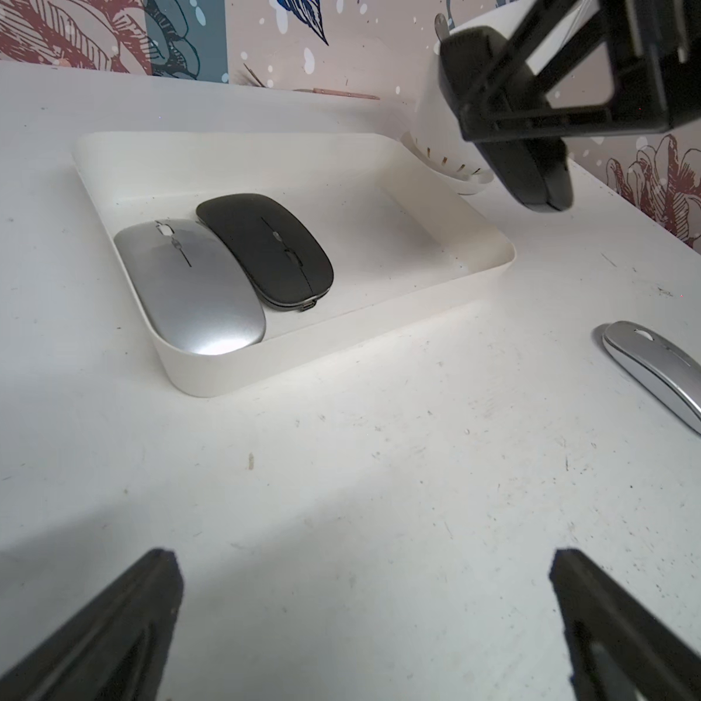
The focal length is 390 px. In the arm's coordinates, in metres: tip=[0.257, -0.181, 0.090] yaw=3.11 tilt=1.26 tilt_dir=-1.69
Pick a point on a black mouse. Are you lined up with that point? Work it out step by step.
Black mouse: at (283, 259)
Where the gripper would land, going straight down: (307, 636)
Error right in the image ~ -0.041 m
Error up in the image ~ 0.182 m
Image right, in the arm's axes = (cos(yaw), sin(yaw)) = (cos(3.11), sin(3.11)) = (-1.000, 0.032)
Image up, in the arm's axes = (-sin(yaw), cos(yaw)) = (-0.032, -1.000)
Move = error right * image right + error up * image up = -0.041 * (-1.000, 0.032) + 0.182 * (-0.032, -1.000) = (0.035, -0.183) m
New position = tip + move = (0.257, -0.181) + (0.035, -0.183) = (0.292, -0.364) m
Distance to move = sqrt(0.035**2 + (-0.183)**2) = 0.186 m
Lined up (within 0.02 m)? 0.186 >= 0.02, so no
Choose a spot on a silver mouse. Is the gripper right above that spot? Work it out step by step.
Silver mouse: at (649, 356)
Where the gripper would land, going straight down: (307, 636)
Error right in the image ~ 0.253 m
Error up in the image ~ 0.184 m
Image right, in the arm's axes = (cos(yaw), sin(yaw)) = (cos(3.11), sin(3.11)) = (-1.000, 0.032)
Image up, in the arm's axes = (-sin(yaw), cos(yaw)) = (-0.032, -1.000)
Move = error right * image right + error up * image up = 0.253 * (-1.000, 0.032) + 0.184 * (-0.032, -1.000) = (-0.259, -0.176) m
New position = tip + move = (0.257, -0.181) + (-0.259, -0.176) = (-0.002, -0.357) m
Distance to move = sqrt((-0.259)**2 + (-0.176)**2) = 0.313 m
Lined up (within 0.02 m)? 0.313 >= 0.02, so no
